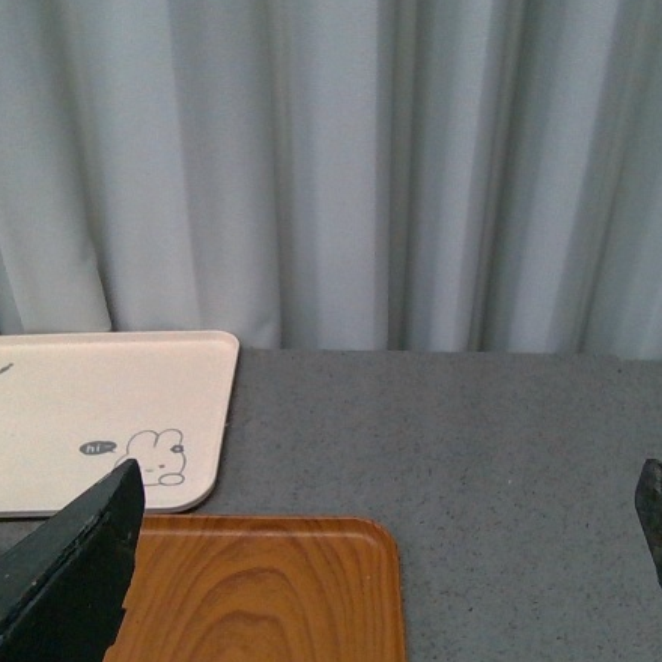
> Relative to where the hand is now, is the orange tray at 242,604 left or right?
left
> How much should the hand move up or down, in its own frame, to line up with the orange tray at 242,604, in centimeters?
28.2 centimeters down
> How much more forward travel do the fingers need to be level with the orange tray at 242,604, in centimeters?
18.0 centimeters
